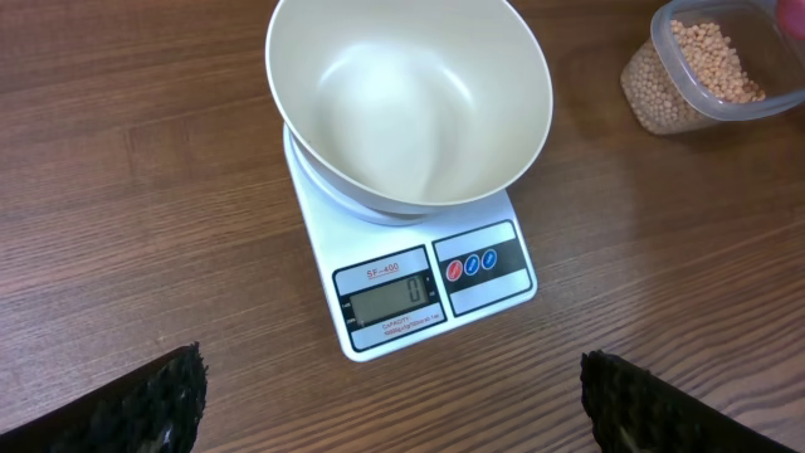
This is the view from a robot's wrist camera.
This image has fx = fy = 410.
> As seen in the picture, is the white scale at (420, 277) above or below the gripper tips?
above
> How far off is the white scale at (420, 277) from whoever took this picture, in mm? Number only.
281
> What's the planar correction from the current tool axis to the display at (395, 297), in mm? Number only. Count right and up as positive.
(-5, -90)
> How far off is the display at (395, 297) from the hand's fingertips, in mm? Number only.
180
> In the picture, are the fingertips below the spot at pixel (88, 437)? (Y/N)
N
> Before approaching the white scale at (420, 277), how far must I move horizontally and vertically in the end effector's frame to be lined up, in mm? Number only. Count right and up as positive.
(12, -82)
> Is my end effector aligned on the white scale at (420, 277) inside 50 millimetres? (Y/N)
N
